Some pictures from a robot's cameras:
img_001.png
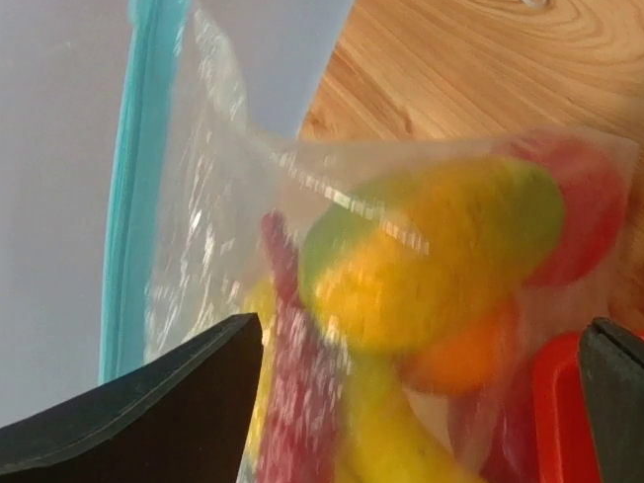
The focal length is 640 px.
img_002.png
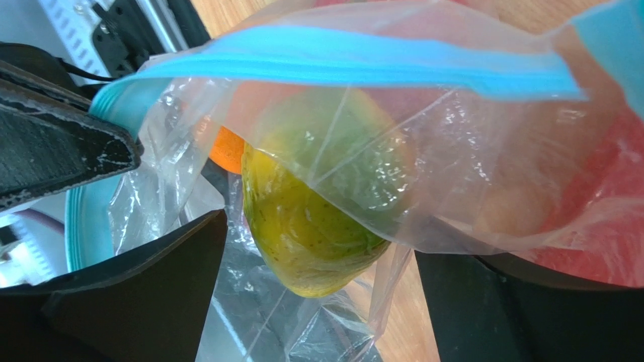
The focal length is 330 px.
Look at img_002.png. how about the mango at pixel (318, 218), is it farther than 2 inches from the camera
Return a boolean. true
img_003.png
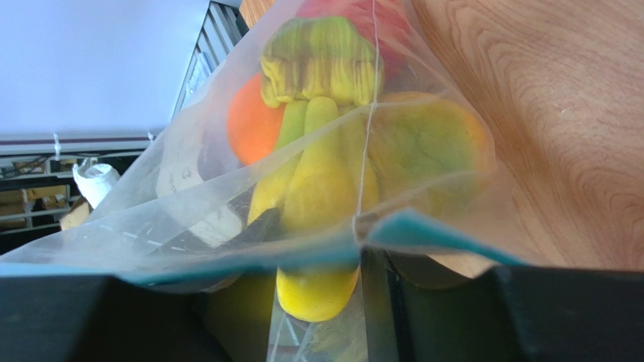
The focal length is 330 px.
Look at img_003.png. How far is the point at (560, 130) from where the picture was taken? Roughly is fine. 7 inches
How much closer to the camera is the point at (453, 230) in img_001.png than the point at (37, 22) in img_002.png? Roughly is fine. 4 inches
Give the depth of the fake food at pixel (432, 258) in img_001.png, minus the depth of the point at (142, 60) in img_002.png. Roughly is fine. -2 inches
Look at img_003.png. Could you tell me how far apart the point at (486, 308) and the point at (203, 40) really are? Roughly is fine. 21 inches
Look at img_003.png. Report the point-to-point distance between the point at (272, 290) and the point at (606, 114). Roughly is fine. 7 inches
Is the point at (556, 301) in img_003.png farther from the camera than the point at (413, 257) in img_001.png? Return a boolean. false
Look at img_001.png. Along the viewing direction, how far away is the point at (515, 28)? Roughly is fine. 15 inches
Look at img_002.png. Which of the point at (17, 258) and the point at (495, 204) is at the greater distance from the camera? the point at (17, 258)
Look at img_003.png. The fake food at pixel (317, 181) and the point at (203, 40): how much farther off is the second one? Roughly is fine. 14 inches
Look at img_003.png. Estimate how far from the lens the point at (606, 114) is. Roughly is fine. 6 inches
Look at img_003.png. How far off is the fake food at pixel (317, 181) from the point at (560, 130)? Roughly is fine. 5 inches
